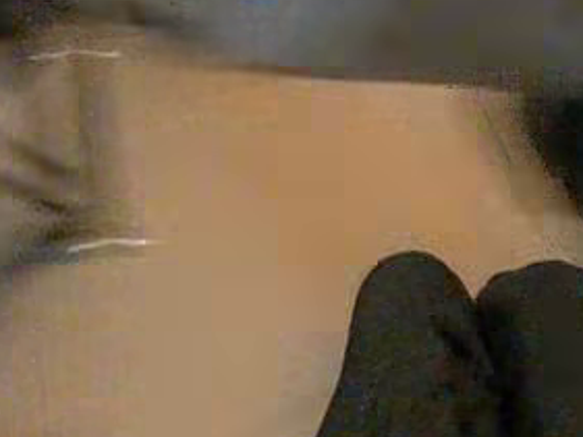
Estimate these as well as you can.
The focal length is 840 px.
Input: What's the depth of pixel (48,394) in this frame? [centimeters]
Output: Roughly 86.8 centimeters.
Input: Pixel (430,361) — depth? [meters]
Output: It's about 0.070 meters away.
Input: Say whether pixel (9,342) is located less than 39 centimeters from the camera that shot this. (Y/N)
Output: N
